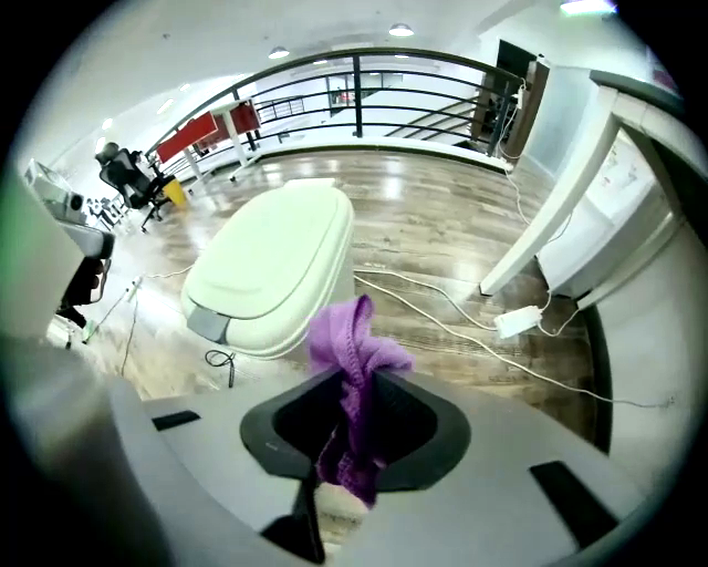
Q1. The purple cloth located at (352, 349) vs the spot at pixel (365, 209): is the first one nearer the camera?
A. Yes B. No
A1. A

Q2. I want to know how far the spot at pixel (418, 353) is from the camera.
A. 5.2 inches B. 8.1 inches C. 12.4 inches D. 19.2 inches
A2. D

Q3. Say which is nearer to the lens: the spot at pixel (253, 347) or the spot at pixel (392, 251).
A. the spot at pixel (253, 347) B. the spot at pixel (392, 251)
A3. A

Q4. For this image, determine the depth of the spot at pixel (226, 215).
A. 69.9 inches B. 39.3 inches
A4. B

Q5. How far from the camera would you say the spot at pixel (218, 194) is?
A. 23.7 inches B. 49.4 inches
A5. B

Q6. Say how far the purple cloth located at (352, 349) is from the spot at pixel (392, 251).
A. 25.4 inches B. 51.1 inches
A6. A

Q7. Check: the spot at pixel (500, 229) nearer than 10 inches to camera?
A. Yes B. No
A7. B

